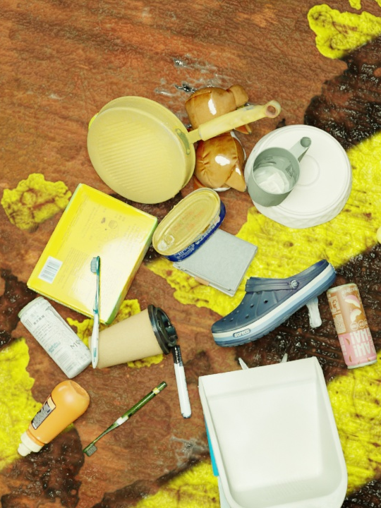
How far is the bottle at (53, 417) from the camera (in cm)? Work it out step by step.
Edge pixels: (17, 451), (82, 387)
Physical size across the line of sight ≈ 15.7 cm
Size in pixels = √((82 - 17)² + (451 - 387)²) = 91 px
Focal length ≈ 650 px
Depth = focal length × physical size / size in pixels = 650 × 15.7 / 91 = 112.1 cm
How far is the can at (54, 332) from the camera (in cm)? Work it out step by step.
Edge pixels: (27, 303), (84, 369)
Physical size across the line of sight ≈ 15.2 cm
Size in pixels = √((84 - 27)² + (369 - 303)²) = 87 px
Depth = focal length × physical size / size in pixels = 650 × 15.2 / 87 = 113.6 cm
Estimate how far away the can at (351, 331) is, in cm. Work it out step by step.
Edge pixels: (340, 285), (363, 366)
Physical size across the line of sight ≈ 15.2 cm
Size in pixels = √((363 - 340)² + (366 - 285)²) = 84 px
Depth = focal length × physical size / size in pixels = 650 × 15.2 / 84 = 117.6 cm
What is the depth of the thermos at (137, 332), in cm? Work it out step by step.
Edge pixels: (98, 343), (174, 326)
Physical size across the line of sight ≈ 13.7 cm
Size in pixels = √((174 - 98)² + (343 - 326)²) = 78 px
Depth = focal length × physical size / size in pixels = 650 × 13.7 / 78 = 114.2 cm
